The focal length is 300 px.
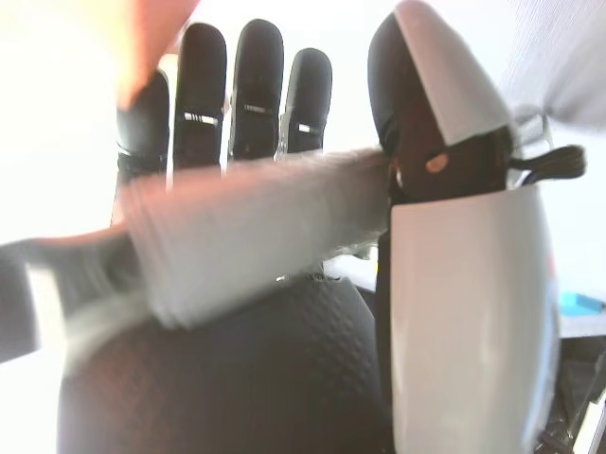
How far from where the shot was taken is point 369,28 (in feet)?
0.488

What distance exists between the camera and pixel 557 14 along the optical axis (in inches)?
4.48

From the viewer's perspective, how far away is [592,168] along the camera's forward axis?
17.3cm

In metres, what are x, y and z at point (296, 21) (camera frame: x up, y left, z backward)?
(0.122, 0.004, -0.160)

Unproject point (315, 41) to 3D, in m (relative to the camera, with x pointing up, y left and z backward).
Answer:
(0.115, -0.006, -0.167)

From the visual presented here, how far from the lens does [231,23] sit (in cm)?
17.6

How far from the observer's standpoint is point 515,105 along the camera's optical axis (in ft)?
0.518

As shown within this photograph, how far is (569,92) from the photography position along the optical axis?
0.139 m

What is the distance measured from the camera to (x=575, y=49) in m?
0.121

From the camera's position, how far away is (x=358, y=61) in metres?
0.169

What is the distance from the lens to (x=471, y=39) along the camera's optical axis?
0.138m
